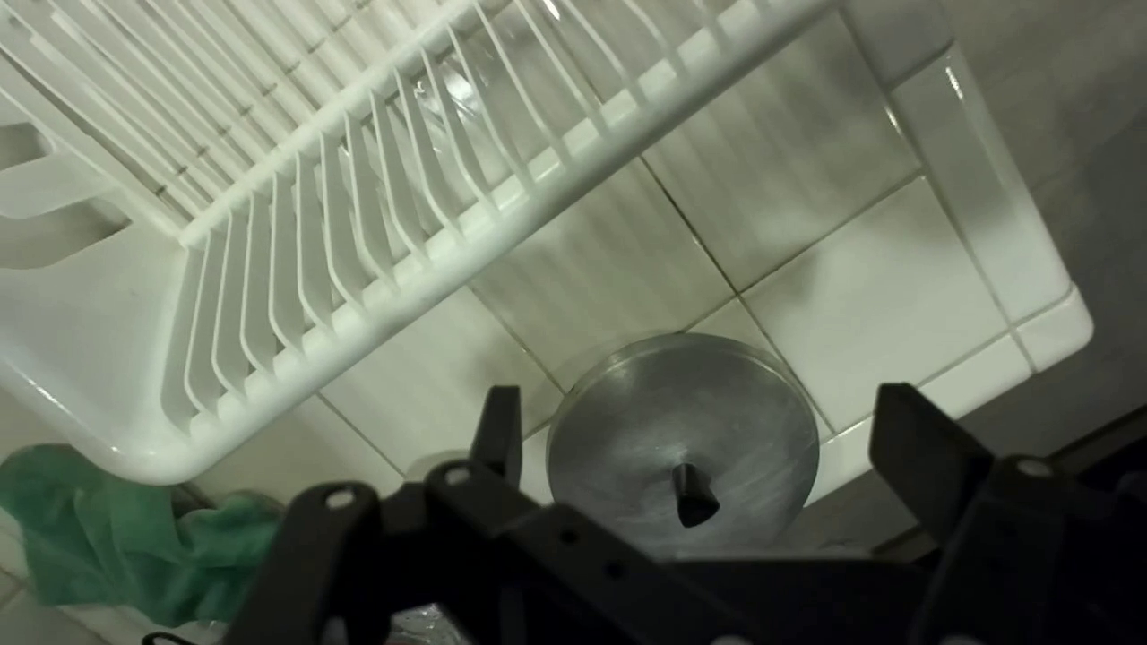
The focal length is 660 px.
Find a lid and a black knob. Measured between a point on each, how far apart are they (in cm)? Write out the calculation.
Lid: pixel (626, 440), depth ~ 35.8 cm
Black knob: pixel (695, 503), depth ~ 33.3 cm
Difference across the image ~ 4.3 cm
Depth difference = 35.8 - 33.3 = 2.5 cm
Distance = sqrt(difference across the image**2 + depth difference**2) = sqrt(4.3**2 + 2.5**2) = 5.0 cm
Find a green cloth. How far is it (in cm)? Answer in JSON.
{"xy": [134, 529], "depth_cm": 37.3}
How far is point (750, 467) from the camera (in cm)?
36.2
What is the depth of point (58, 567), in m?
0.404
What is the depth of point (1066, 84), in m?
1.181
